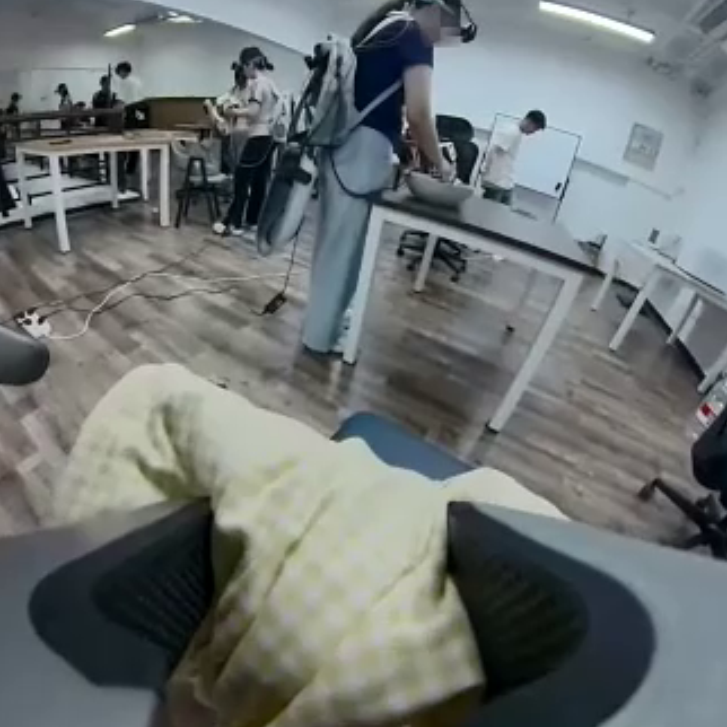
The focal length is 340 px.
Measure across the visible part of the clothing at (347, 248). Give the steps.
True span ≈ 86.4 cm
Opposite edges: (337, 342), (360, 126)
Span in pixels = √((360 − 337)² + (342 − 126)²) = 217 px
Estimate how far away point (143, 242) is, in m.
2.249
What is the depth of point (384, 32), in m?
0.908
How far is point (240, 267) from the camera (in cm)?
212.3
